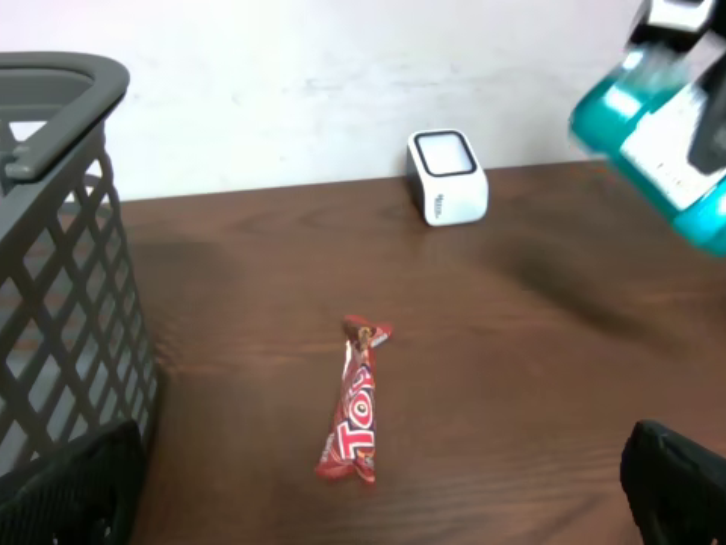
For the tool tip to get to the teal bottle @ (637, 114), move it 6.4 inches to the right, 1.0 inches up and 9.9 inches forward.
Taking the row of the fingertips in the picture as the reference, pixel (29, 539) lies below it.
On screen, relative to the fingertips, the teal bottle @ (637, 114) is higher.
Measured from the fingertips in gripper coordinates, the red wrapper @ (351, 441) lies 0.9 inches to the left, 8.4 inches down and 8.4 inches forward.
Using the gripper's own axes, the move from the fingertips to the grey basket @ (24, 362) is 6.3 inches to the left, 2.4 inches down and 4.2 inches forward.
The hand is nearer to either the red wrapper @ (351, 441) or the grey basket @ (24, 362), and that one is the grey basket.
